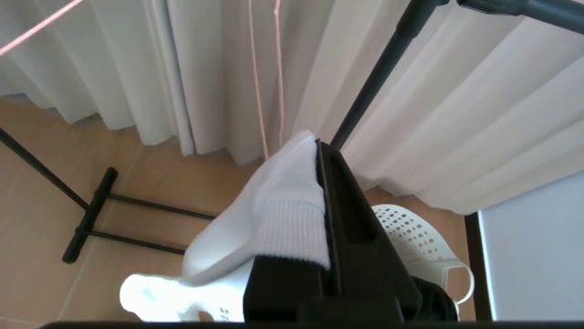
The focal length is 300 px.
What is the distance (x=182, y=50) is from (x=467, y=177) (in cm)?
116.3

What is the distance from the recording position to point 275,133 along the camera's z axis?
1213 millimetres

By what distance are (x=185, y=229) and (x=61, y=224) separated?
475mm

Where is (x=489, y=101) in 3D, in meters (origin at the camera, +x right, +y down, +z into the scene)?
(0.570, -0.185, 0.850)

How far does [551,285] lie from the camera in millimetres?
1050

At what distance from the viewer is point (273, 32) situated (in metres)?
0.799

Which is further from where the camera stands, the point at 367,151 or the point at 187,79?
the point at 367,151

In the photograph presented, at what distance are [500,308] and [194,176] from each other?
4.637ft

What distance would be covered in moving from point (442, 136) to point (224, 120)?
816 millimetres

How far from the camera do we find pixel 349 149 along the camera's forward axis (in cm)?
114.3

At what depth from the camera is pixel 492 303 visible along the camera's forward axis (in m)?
1.259

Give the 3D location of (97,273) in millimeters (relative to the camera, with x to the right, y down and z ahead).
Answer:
(-736, 407, 1116)

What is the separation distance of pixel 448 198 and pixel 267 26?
114.9 centimetres

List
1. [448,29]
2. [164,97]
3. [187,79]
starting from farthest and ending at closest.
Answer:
[164,97] > [187,79] > [448,29]

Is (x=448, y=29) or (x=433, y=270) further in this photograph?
(x=433, y=270)

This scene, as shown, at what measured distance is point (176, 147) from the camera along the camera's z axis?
4.601 ft

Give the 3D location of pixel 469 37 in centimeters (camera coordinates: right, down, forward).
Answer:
(42.2, -30.6, 70.0)

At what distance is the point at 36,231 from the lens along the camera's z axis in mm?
1137

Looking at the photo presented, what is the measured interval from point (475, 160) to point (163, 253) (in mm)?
1261

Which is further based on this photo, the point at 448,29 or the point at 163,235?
the point at 163,235

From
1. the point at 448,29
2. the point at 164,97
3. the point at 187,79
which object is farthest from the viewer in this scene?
the point at 164,97

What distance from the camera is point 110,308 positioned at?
107.8cm

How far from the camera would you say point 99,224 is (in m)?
1.196
